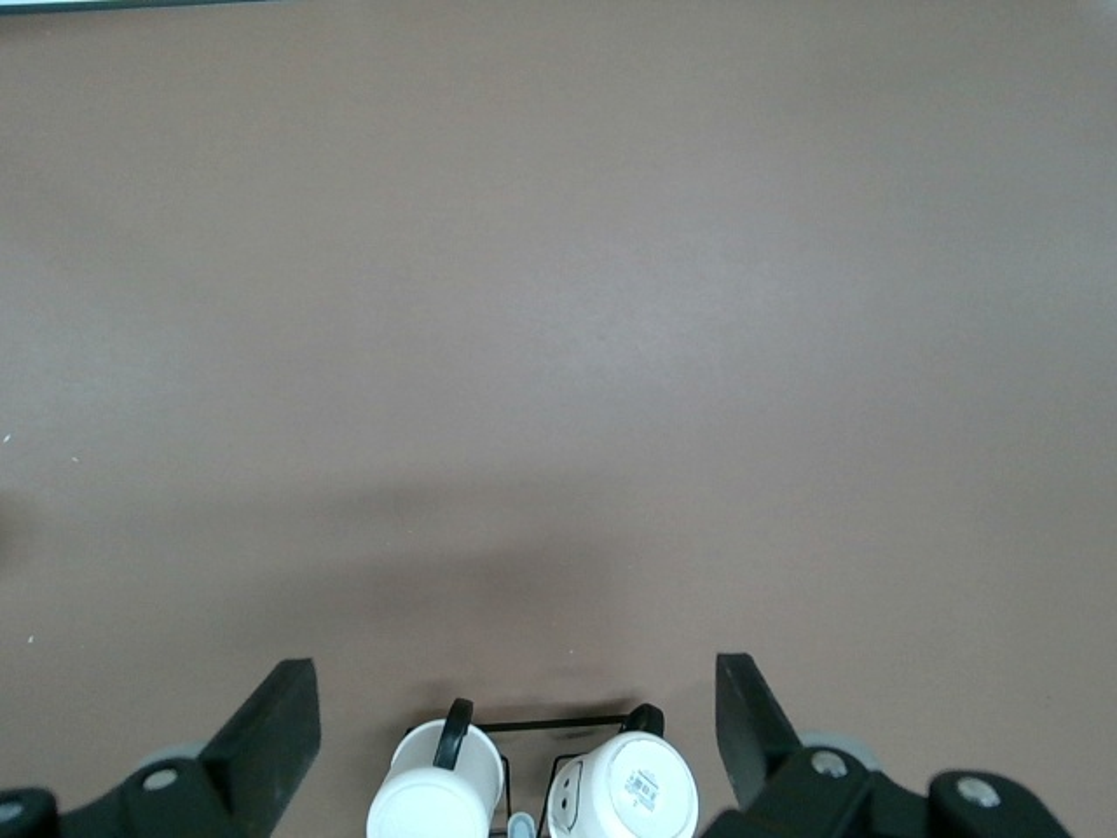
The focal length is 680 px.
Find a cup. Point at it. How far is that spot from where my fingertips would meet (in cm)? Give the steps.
Where the fingertips would meet: at (518, 667), depth ≈ 16.4 cm
Cup: at (440, 793), depth ≈ 48.2 cm
Forward = object depth - fingertip depth = 48.2 - 16.4 = 31.8 cm
Right of the fingertips ≈ -7.7 cm
Down from the fingertips ≈ 20.8 cm
Total distance = √(forward² + right² + down²) = √(31.8² + (-7.7)² + 20.8²) = 38.8 cm
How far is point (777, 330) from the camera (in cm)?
60.6
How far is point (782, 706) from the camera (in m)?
0.628
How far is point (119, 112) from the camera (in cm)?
59.1
